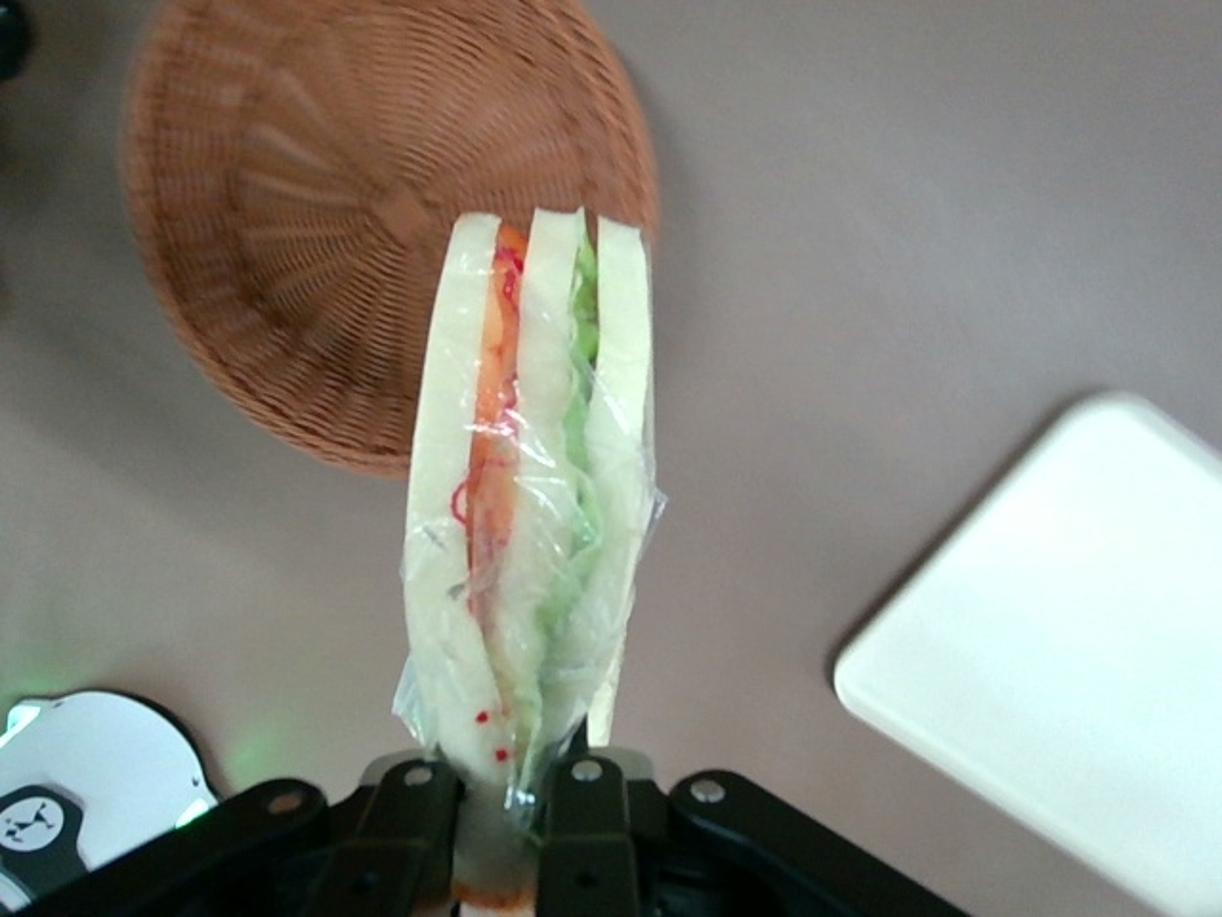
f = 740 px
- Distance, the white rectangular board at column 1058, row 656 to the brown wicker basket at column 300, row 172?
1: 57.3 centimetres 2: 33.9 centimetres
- 1
